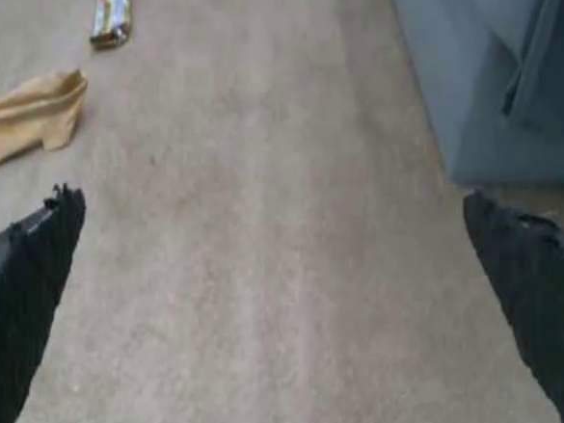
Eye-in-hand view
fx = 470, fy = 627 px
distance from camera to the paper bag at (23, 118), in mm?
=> Approximately 669 millimetres
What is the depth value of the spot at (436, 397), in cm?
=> Approximately 48.7 centimetres
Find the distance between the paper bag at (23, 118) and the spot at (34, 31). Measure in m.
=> Approximately 0.278 metres
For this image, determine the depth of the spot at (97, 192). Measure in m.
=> Approximately 0.635 metres
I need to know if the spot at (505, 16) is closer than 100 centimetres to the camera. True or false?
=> True
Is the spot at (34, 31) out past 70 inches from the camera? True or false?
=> False
